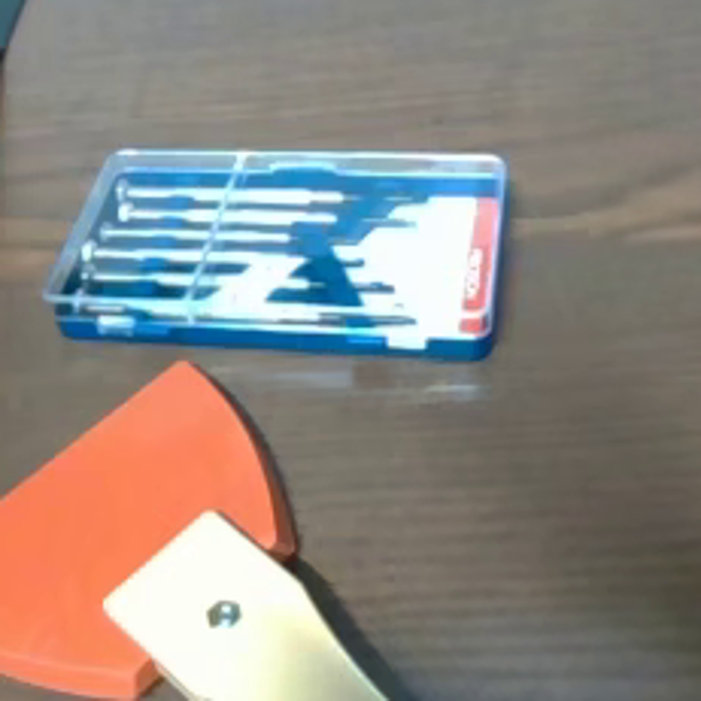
Operator: To drag the blue case near x=317, y=253 across to the orange scraper, does it go up or down in the image?
A) down
B) up
Robot: A) down
Operator: Which way along the image's horizontal axis does the orange scraper need to go to meet the blue case near x=317, y=253? Select left or right.
A) right
B) left
Robot: A) right
